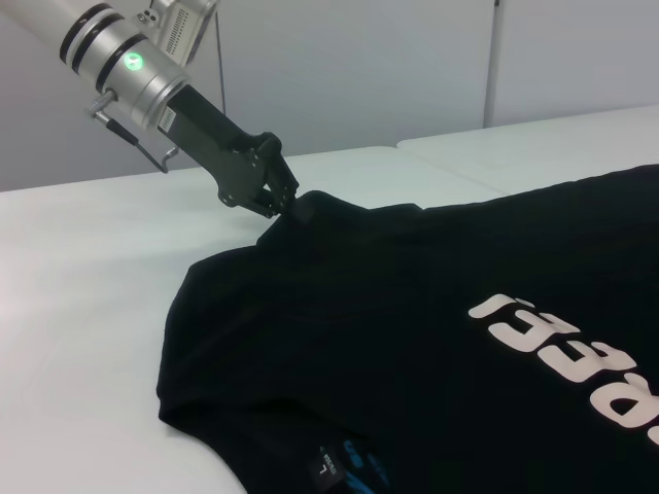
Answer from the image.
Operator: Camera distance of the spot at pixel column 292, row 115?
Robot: 0.924 m
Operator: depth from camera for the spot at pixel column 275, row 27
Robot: 0.865 m
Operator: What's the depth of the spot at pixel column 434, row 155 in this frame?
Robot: 0.825 m
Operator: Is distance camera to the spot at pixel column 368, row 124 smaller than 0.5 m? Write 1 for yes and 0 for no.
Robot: 0
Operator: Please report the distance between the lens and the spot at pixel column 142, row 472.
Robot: 0.293 m
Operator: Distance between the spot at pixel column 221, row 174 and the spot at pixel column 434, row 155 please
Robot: 0.404 m
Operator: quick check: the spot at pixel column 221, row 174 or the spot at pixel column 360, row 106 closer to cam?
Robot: The spot at pixel column 221, row 174
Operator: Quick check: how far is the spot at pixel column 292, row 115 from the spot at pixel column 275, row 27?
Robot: 0.125 m
